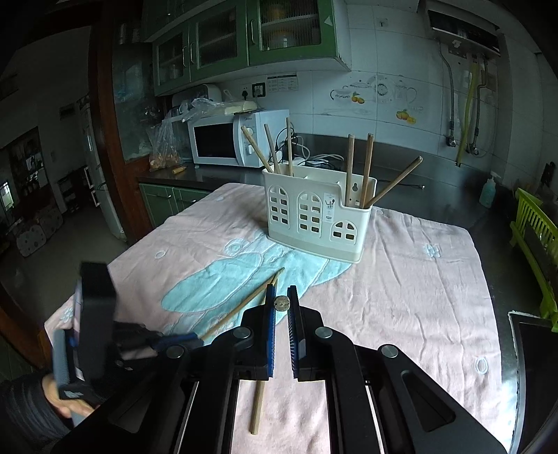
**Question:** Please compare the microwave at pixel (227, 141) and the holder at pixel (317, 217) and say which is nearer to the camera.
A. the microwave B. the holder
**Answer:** B. the holder

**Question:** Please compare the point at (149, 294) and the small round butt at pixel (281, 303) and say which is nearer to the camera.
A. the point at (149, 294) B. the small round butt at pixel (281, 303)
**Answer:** B. the small round butt at pixel (281, 303)

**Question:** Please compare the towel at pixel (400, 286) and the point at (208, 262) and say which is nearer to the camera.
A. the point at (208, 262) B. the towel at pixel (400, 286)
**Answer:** B. the towel at pixel (400, 286)

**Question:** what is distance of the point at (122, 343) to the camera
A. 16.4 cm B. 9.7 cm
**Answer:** A. 16.4 cm

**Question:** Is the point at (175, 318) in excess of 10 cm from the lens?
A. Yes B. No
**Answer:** A. Yes

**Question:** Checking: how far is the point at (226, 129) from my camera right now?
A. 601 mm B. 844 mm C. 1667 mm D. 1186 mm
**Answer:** B. 844 mm

